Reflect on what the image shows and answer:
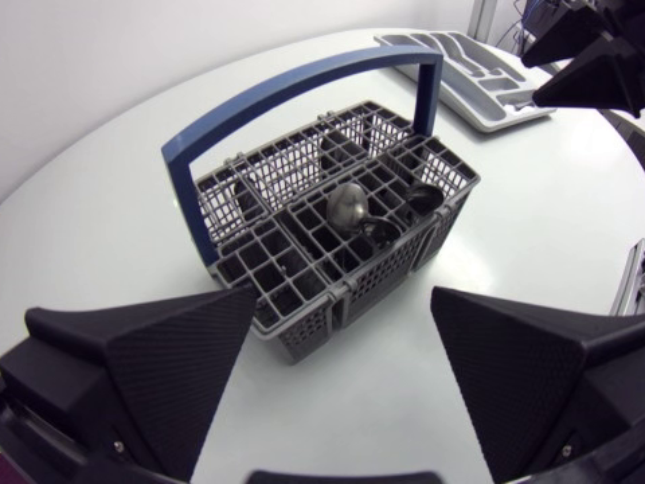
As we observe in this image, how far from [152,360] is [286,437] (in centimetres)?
23.4

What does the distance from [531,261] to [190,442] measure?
392mm

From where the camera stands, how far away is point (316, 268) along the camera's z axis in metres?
0.192

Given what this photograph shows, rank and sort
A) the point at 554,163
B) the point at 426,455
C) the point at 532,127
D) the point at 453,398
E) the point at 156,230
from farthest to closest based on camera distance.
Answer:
1. the point at 532,127
2. the point at 554,163
3. the point at 156,230
4. the point at 453,398
5. the point at 426,455

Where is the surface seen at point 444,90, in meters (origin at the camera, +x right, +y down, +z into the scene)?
(0.214, -0.267, 0.462)

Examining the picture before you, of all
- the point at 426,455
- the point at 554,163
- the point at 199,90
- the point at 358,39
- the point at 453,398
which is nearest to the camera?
the point at 426,455

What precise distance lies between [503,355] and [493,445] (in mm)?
30

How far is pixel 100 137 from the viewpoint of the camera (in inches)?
19.43

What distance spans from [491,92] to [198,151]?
1.823ft

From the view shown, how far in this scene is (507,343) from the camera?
65 millimetres

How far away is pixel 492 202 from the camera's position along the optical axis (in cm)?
37.0

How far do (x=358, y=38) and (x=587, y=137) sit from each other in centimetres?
64.9

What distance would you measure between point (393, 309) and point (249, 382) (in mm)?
160

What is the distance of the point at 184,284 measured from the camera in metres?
0.320

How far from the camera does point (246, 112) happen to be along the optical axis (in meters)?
0.138

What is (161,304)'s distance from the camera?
0.242 feet

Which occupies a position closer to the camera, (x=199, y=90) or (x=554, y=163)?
(x=554, y=163)

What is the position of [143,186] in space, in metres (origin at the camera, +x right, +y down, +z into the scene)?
(-0.278, -0.080, 0.407)

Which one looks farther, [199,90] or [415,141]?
[199,90]

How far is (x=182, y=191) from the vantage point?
14.9 cm

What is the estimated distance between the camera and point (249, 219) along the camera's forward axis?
0.220 metres

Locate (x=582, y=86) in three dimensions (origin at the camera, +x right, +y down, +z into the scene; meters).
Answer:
(0.169, -0.099, 0.124)

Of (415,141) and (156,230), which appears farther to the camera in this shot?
(156,230)
